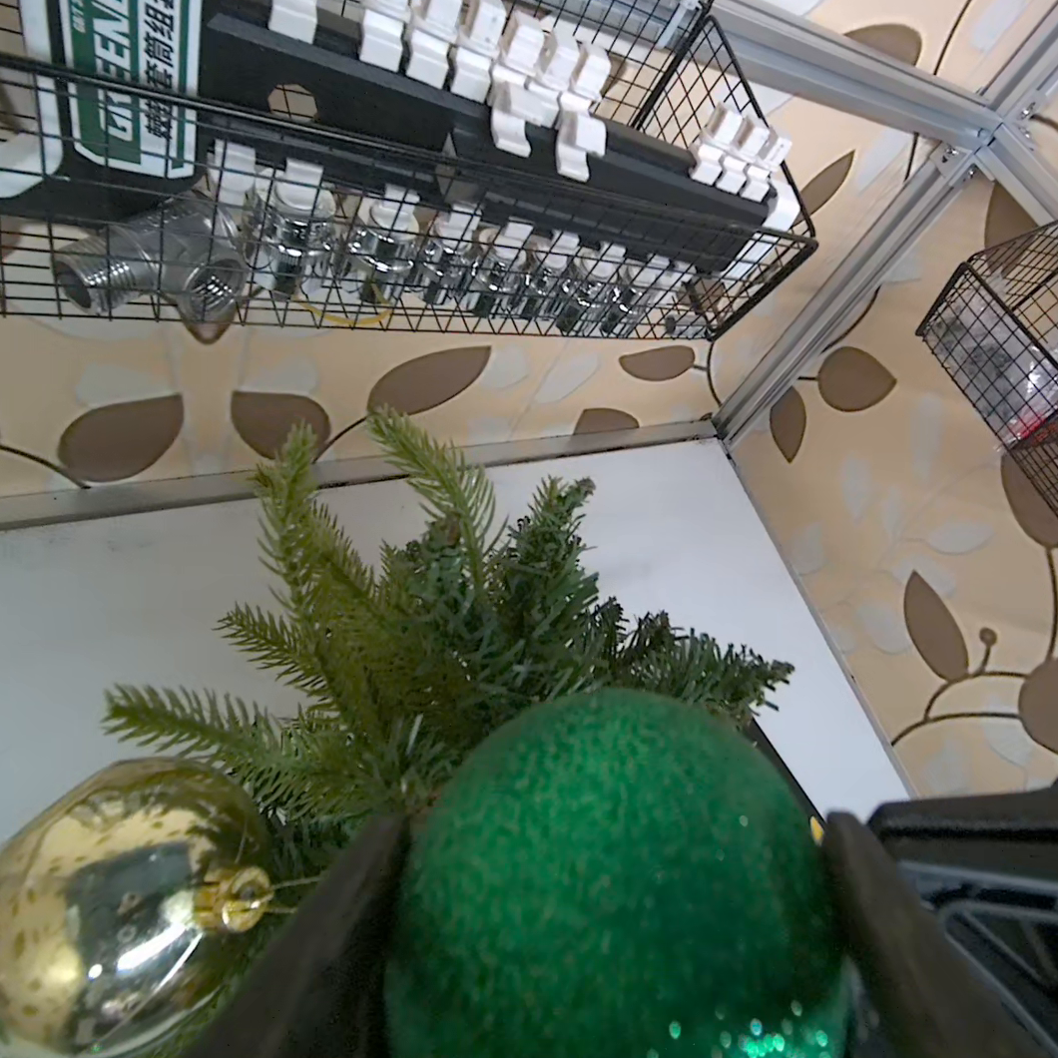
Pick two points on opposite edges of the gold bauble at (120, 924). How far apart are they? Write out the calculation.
Actual size ≈ 5.1 cm
Endpoints: (34, 820), (191, 1010)
Apparent size = √((191 − 34)² + (1010 − 820)²) = 246 px
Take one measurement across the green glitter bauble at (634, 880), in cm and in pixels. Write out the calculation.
Actual size ≈ 4.9 cm
Endpoints: (403, 880), (825, 880)
Apparent size = 825 − 403 = 422 px
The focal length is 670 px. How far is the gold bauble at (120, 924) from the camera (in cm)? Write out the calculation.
Distance from the camera = focal length × actual size / apparent size = 670 × 5.1 / 246 = 13.9 cm
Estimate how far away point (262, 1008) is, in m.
0.062
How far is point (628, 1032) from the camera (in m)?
0.065
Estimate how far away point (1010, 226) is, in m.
0.611
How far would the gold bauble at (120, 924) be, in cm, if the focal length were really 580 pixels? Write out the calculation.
Distance from the camera = focal length × actual size / apparent size = 580 × 5.1 / 246 = 12.0 cm
